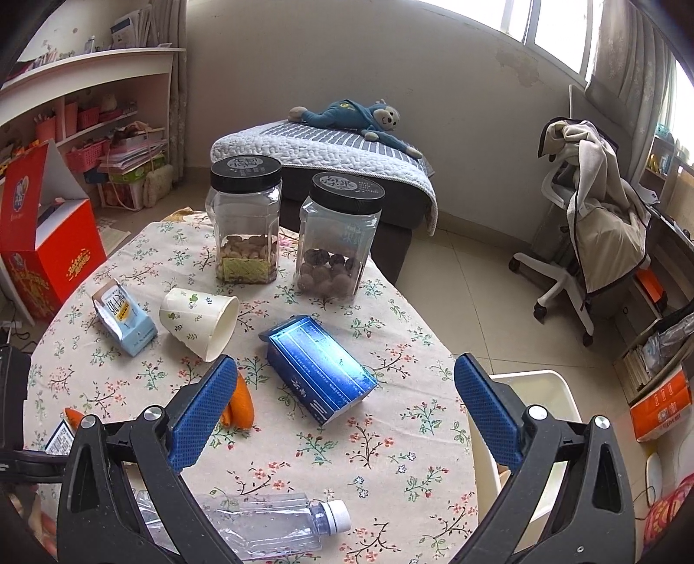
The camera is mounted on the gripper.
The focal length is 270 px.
Prompt: closer one? the dark blue box / the white bin
Response: The dark blue box.

Prompt: How wide should I open the fingers to get around the dark blue box? (Unit: mm) Roughly is fine. Say it as you would aloud.
Response: Seventy millimetres.

Prompt: the light blue carton vs the office chair, which is further away
Response: The office chair.

Prompt: Estimate the camera's range to the tipped paper cup. (Unit: mm) Roughly is fine. Say it as you would aloud.
Response: Two hundred fifty-two millimetres.

